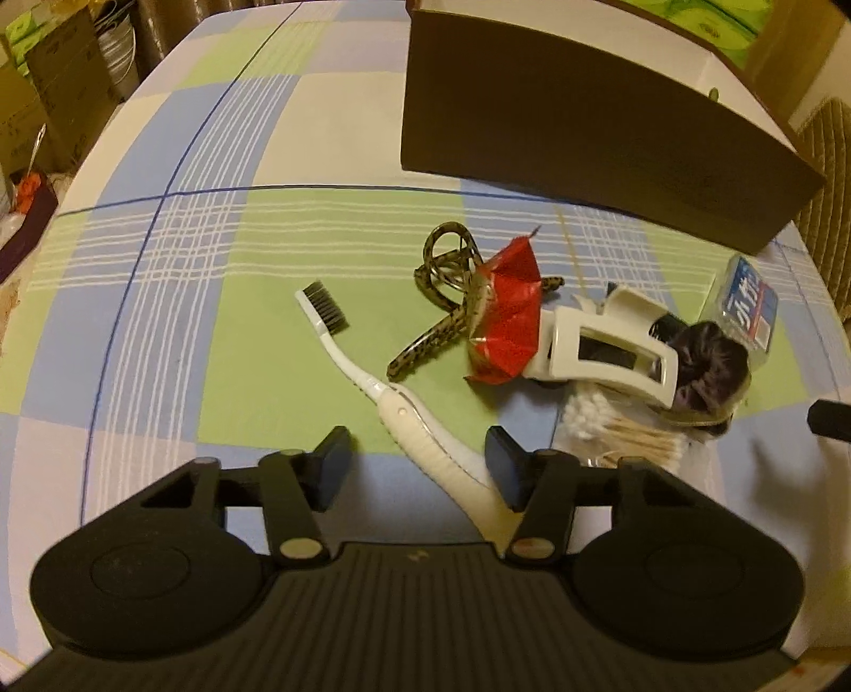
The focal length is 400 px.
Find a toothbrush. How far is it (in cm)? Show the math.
Location: (430, 445)
Edges: (388, 432), (421, 402)
Apparent span = sqrt((421 - 388)^2 + (432 - 402)^2) = 45 px
Actual span ≈ 2.0 cm
Depth = focal length * actual span / apparent span = 400 * 2.0 / 45 = 17.8 cm
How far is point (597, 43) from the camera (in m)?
0.321
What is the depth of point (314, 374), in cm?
19.0
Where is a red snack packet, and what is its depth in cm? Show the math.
Location: (503, 294)
Edges: (504, 248), (504, 381)
Apparent span = 381 - 248 = 133 px
Actual span ≈ 5.4 cm
Depth = focal length * actual span / apparent span = 400 * 5.4 / 133 = 16.2 cm
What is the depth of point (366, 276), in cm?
21.9
